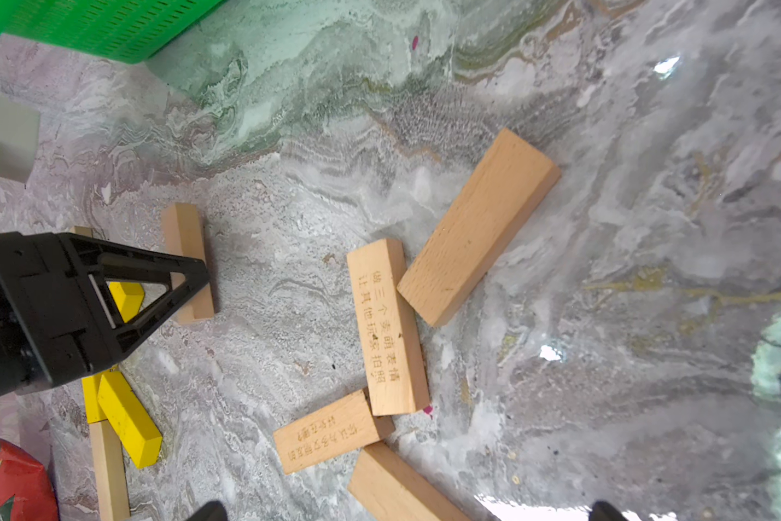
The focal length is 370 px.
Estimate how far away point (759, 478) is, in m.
0.114
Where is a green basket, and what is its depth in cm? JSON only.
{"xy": [115, 25], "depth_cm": 24.2}
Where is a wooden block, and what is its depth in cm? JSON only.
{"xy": [513, 180], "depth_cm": 13.6}
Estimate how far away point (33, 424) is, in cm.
50.5
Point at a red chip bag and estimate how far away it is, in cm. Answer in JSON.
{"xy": [13, 497], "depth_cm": 43.6}
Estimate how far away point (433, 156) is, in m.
0.169
